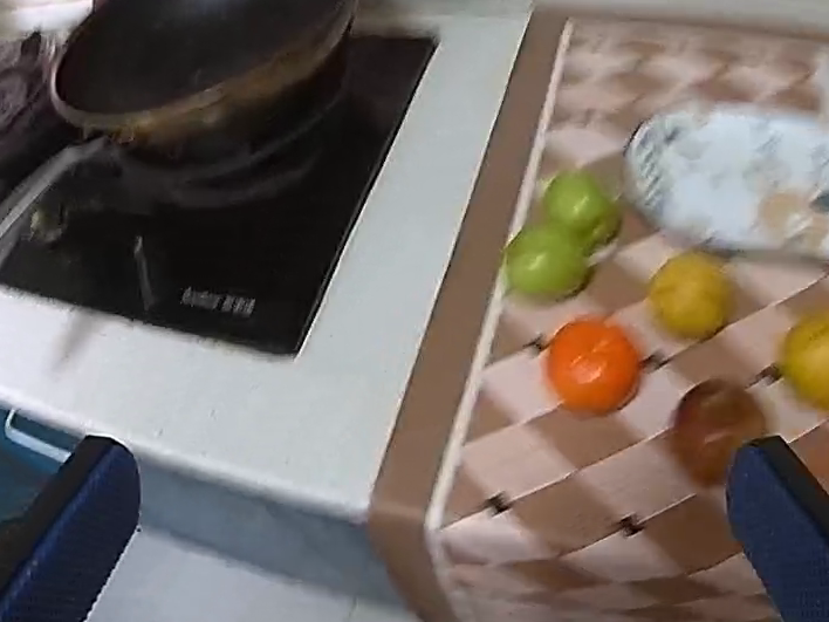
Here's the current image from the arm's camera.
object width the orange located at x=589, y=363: 5.7 cm
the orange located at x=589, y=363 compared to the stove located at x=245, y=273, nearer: the orange
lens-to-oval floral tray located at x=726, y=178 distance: 55.4 cm
